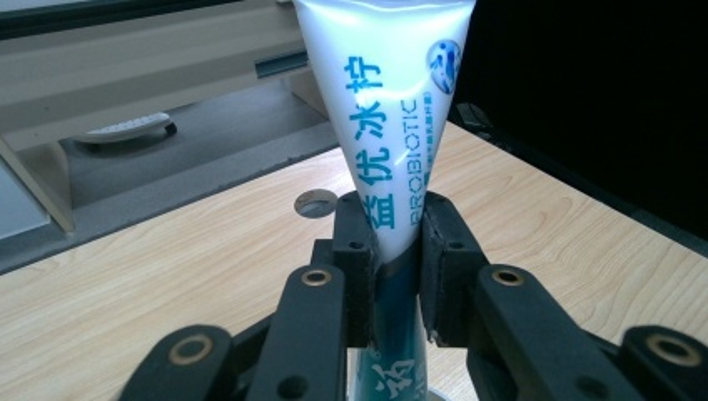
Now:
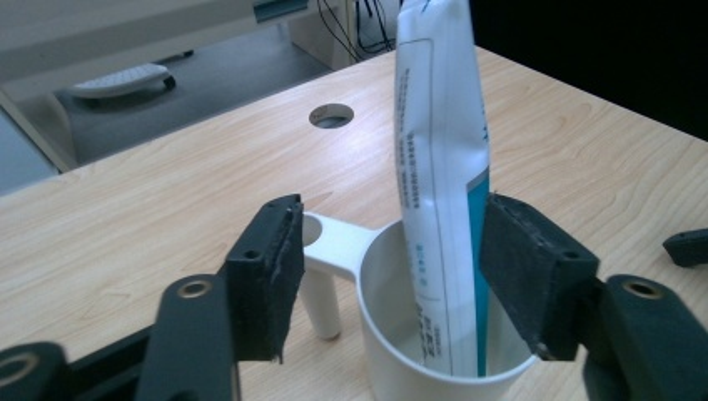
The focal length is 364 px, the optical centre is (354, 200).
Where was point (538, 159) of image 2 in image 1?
[518, 261]
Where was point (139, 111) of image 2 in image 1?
[138, 156]
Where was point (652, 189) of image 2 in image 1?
[631, 301]
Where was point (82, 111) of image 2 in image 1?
[83, 155]
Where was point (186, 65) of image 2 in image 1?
[188, 112]
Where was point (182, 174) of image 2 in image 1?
[163, 265]
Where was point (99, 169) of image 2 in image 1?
[80, 256]
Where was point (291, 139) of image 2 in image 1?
[274, 228]
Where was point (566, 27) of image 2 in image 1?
[554, 93]
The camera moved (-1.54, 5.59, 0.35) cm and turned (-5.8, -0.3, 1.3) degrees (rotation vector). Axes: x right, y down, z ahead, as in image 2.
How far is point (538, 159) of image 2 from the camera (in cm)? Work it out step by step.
Match in image 1: (518, 261)
Lens distortion: small
Without the rotation = (518, 261) rotated by (5.8, 0.3, -1.3) degrees = (519, 220)
Parallax in y = 220 - 159 = 61 px
Pixels from centre = 220 - 200 = 20 px
Depth = (focal length * move down - pixels from centre * move ahead) / parallax = (364 * 5.59 - 20 * 0.35) / 61 = (2034.76 - 7) / 61 = 2027.76 / 61 = 33.2 cm
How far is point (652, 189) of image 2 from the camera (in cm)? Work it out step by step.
Match in image 1: (631, 301)
Lens distortion: small
Without the rotation = (631, 301) rotated by (5.8, 0.3, -1.3) degrees = (630, 256)
Parallax in y = 256 - 189 = 67 px
Pixels from centre = 256 - 200 = 56 px
Depth = (focal length * move down - pixels from centre * move ahead) / parallax = (364 * 5.59 - 56 * 0.35) / 67 = (2034.76 - 19.6) / 67 = 2015.16 / 67 = 30.1 cm
